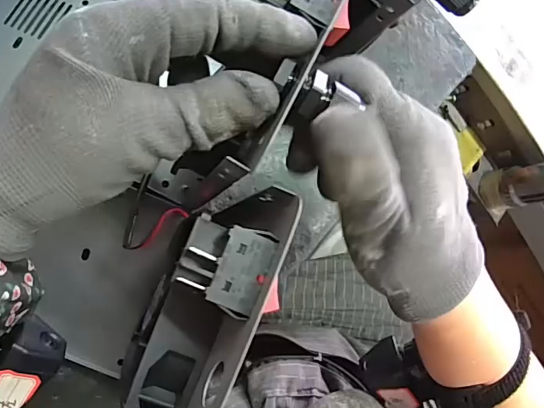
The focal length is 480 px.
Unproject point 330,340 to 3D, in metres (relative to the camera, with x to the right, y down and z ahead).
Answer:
(0.056, 0.126, 0.431)

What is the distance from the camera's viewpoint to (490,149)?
49.1 centimetres

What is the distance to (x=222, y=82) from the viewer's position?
16.4 centimetres

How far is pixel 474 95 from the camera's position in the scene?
0.459m

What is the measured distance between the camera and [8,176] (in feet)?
0.474

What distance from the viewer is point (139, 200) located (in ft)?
0.947

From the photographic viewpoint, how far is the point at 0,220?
14.9 cm

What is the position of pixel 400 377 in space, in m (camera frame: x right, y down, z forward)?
(0.087, 0.110, 0.290)

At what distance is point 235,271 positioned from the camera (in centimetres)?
15.8

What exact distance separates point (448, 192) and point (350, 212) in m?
0.053

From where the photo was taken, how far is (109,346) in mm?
284

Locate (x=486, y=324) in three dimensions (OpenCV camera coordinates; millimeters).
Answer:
(118, 61, 234)

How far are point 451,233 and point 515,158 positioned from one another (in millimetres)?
330

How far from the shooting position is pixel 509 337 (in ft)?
0.842
